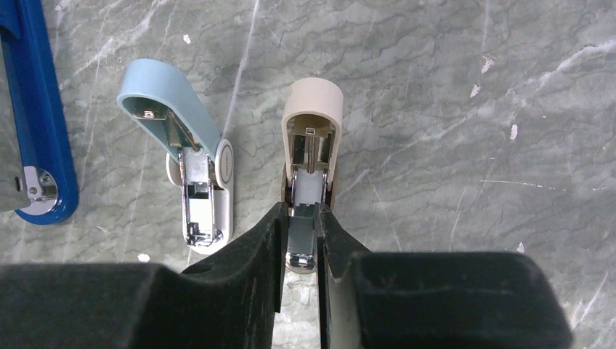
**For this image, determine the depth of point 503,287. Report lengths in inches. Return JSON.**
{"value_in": 1.2}

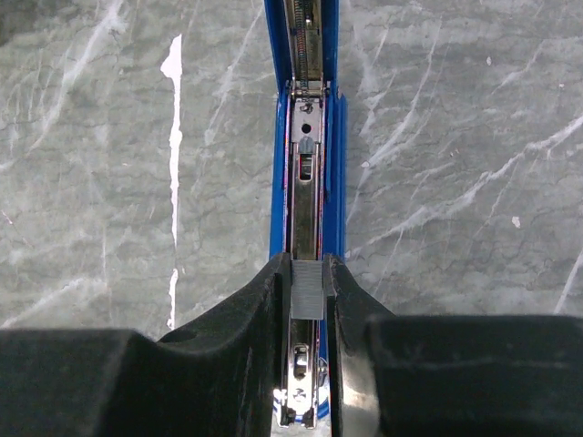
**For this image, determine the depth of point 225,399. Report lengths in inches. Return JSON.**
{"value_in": 2.1}

